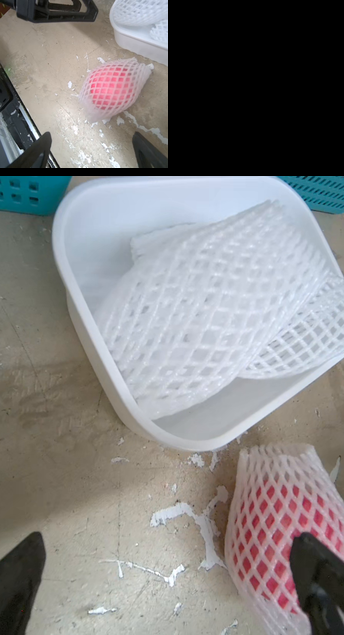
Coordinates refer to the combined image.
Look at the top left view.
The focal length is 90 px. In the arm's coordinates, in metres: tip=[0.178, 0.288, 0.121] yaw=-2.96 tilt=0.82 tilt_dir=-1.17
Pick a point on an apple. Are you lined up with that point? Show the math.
Apple: pixel (111, 88)
Spot straight below the gripper: (103, 127)
Offset right in the image ≈ 0.021 m
Offset up in the image ≈ 0.056 m
Image right, in the arm's axes = (cos(yaw), sin(yaw)) = (cos(-2.96), sin(-2.96)) = (-0.984, -0.181)
Image up, in the arm's axes = (-sin(yaw), cos(yaw)) = (0.181, -0.984)
Move = offset right × image right + offset up × image up = 0.021 × (-0.984, -0.181) + 0.056 × (0.181, -0.984) = (-0.011, -0.059) m
New position = tip + move = (0.178, 0.288) + (-0.011, -0.059) = (0.167, 0.229) m
Distance to move = √((-0.011)² + (-0.059)²) = 0.060 m
Lined up (within 0.02 m)? 0.060 ≥ 0.02, so no
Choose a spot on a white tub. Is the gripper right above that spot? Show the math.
White tub: pixel (160, 58)
Spot straight below the gripper: (103, 127)
Offset right in the image ≈ 0.116 m
Offset up in the image ≈ 0.118 m
Image right, in the arm's axes = (cos(yaw), sin(yaw)) = (cos(-2.96), sin(-2.96)) = (-0.984, -0.181)
Image up, in the arm's axes = (-sin(yaw), cos(yaw)) = (0.181, -0.984)
Move = offset right × image right + offset up × image up = 0.116 × (-0.984, -0.181) + 0.118 × (0.181, -0.984) = (-0.093, -0.137) m
New position = tip + move = (0.178, 0.288) + (-0.093, -0.137) = (0.085, 0.151) m
Distance to move = √((-0.093)² + (-0.137)²) = 0.166 m
Lined up (within 0.02 m)? 0.166 ≥ 0.02, so no
